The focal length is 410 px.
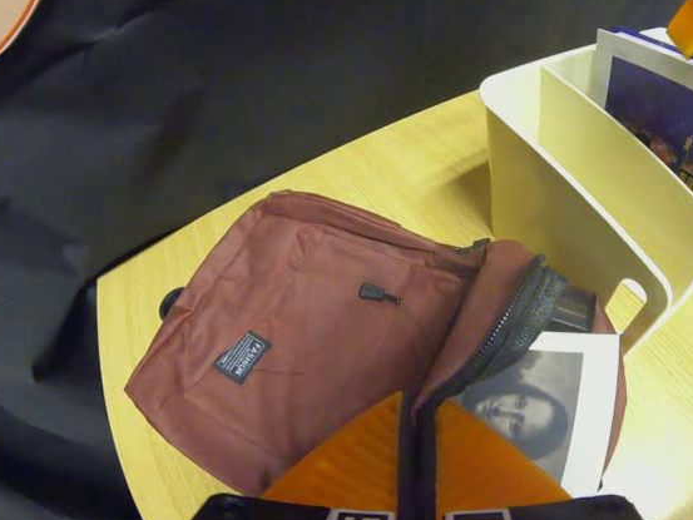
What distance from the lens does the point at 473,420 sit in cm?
11.9

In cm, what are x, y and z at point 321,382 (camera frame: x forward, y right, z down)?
(31.9, -2.3, 11.6)

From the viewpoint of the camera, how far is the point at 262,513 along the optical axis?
0.069m

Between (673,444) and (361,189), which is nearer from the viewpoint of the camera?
(673,444)

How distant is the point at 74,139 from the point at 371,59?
0.388 meters

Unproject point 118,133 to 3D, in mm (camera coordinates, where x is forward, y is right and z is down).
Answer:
(396, -275, -162)

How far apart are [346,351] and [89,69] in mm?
415

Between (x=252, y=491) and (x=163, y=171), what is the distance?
42.6cm

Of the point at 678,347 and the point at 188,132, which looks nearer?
the point at 678,347

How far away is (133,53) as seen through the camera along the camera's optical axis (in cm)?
32.6

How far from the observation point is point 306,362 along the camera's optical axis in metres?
0.328

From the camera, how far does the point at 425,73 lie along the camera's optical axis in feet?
1.699

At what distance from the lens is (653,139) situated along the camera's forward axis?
0.263 metres

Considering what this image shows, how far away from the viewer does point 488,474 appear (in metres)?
0.087

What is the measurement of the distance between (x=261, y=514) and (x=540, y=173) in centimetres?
30.7

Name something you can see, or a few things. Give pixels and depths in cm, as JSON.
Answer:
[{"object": "schoolbag", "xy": [305, 336], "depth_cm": 33.9}]

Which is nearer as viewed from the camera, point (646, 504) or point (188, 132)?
point (646, 504)

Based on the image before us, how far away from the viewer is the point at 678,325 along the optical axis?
11.70 inches
